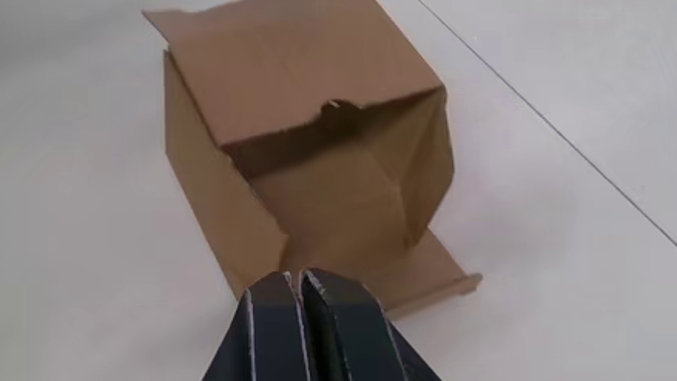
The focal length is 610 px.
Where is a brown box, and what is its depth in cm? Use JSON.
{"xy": [293, 82], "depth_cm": 24.7}
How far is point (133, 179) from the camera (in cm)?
31.1
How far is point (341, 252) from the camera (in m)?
0.288
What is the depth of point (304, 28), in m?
0.268
